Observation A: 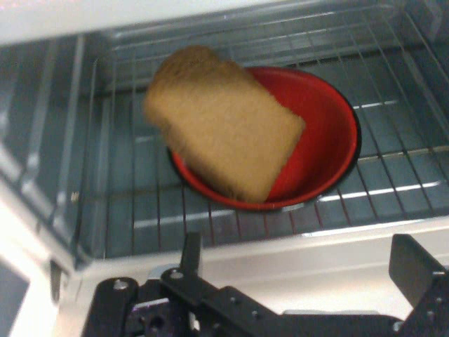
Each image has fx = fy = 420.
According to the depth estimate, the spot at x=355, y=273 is 376mm from the camera.
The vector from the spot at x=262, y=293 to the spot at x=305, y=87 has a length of 225mm.
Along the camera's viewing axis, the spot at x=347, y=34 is 568mm out.
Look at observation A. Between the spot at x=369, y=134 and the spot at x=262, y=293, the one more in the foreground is the spot at x=262, y=293.
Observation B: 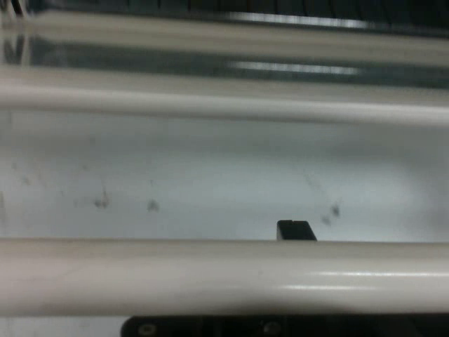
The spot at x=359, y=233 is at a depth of 306mm.
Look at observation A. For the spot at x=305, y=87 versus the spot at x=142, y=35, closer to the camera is the spot at x=305, y=87.
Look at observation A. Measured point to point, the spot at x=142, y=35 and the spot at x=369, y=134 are 336mm apart.
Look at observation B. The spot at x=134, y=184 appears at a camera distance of 305mm.
